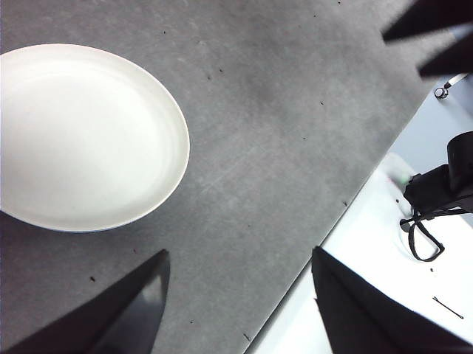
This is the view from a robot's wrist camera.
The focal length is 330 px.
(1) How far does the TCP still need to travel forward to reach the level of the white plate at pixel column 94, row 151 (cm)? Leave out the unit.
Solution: 18.9
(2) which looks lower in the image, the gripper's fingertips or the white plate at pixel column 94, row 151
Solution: the gripper's fingertips
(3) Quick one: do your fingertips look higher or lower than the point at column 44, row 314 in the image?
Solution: higher
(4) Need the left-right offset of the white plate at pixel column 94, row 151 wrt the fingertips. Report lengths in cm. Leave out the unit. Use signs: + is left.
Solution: +13.5
